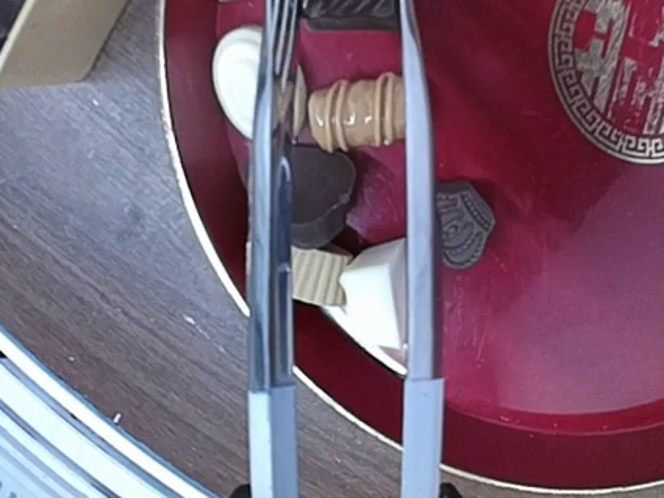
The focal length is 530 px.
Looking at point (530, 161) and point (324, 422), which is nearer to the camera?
point (530, 161)

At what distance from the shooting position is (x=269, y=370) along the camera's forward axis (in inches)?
2.93

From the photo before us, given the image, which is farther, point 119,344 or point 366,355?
point 119,344

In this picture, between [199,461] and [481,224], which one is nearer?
[481,224]

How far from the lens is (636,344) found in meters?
0.17

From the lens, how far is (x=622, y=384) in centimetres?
17.5

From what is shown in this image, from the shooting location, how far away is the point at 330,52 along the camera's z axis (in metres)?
0.16

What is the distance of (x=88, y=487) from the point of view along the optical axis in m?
0.23

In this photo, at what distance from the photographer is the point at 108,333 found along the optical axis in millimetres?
203

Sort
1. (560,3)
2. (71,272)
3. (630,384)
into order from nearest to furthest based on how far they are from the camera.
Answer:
(560,3), (630,384), (71,272)

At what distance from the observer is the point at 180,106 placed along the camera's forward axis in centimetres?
14.8

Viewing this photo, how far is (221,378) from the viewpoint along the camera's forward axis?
0.658 ft

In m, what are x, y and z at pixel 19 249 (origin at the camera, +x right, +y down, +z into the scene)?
(-0.133, 0.001, 0.199)

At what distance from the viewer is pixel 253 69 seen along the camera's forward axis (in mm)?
149

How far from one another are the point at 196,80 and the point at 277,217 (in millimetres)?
92

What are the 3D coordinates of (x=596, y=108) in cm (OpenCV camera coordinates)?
(8.3, -4.3, 14.8)

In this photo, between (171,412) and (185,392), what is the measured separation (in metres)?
0.01

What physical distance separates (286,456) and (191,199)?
95mm

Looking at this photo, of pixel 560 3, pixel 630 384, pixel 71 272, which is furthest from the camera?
pixel 71 272

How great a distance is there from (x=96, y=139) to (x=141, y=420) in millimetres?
121

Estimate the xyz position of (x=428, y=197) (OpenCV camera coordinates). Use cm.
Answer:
(1.4, -0.8, 7.7)

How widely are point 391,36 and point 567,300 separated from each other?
0.10 m

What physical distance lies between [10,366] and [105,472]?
2.72 inches
